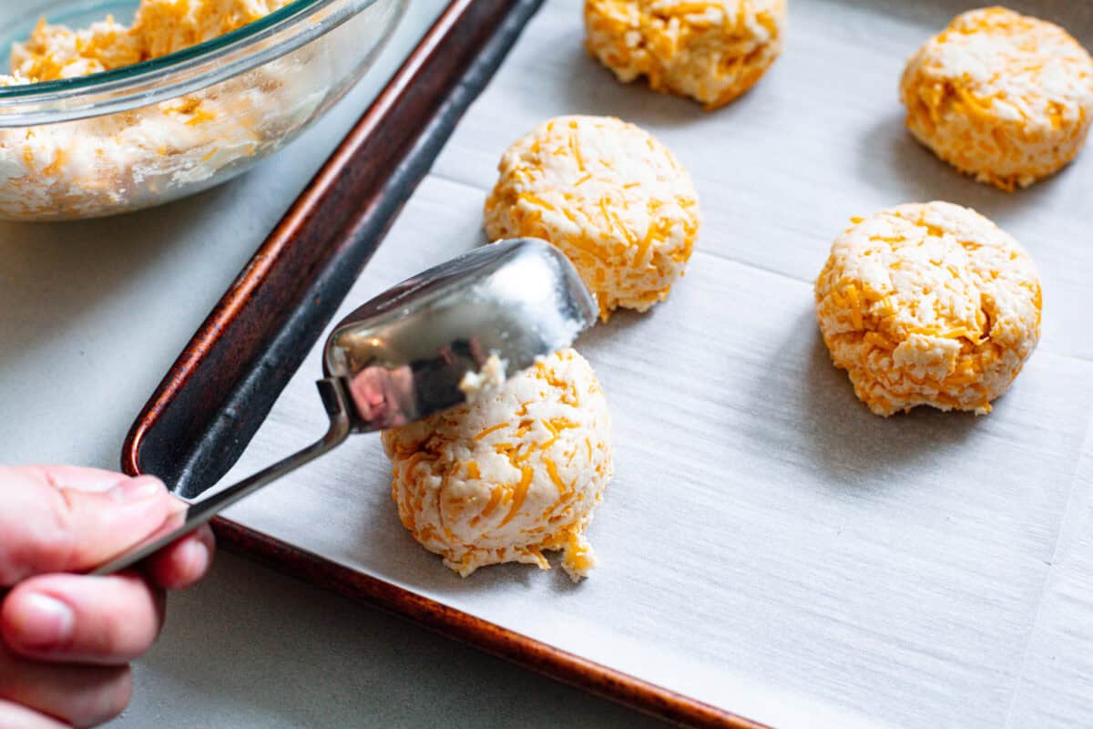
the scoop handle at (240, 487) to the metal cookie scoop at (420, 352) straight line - 2 inches
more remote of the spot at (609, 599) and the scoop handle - the spot at (609, 599)
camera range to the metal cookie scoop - 15 inches
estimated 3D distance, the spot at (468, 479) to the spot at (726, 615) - 3 inches
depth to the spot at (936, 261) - 18 inches
